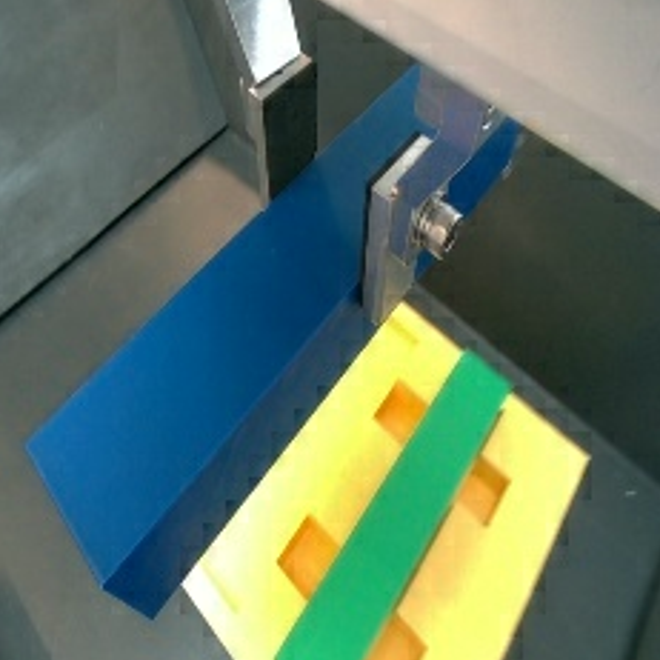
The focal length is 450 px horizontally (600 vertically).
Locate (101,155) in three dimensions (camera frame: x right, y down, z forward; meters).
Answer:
(-0.245, -0.140, 0.466)

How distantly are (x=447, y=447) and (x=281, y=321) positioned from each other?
19.3 centimetres

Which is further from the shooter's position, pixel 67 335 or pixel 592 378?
pixel 67 335

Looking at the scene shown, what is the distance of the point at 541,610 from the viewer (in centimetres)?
32.3

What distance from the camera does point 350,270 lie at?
136mm

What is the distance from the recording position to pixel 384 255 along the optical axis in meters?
0.122

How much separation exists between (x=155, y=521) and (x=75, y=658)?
0.278 meters

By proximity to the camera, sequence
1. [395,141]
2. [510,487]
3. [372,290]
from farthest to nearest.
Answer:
[510,487] → [395,141] → [372,290]

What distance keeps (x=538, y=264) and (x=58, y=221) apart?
1.476ft

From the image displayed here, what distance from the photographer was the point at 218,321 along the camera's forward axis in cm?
12.7

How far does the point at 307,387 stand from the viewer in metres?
0.137

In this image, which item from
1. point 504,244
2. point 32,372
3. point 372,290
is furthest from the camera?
point 32,372

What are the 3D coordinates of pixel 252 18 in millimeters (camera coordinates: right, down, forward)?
(-22, -65, 124)

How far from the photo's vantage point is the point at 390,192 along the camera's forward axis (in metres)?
0.111

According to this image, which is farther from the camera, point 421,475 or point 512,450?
point 512,450

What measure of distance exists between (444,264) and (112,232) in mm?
345

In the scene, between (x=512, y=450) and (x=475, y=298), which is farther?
(x=475, y=298)

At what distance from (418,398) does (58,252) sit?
373 millimetres

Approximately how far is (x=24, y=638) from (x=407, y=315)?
336mm

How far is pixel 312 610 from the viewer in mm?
245

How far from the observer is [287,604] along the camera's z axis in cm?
27.0

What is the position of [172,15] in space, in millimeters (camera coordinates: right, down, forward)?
(-182, -273, 507)

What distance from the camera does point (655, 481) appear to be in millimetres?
365
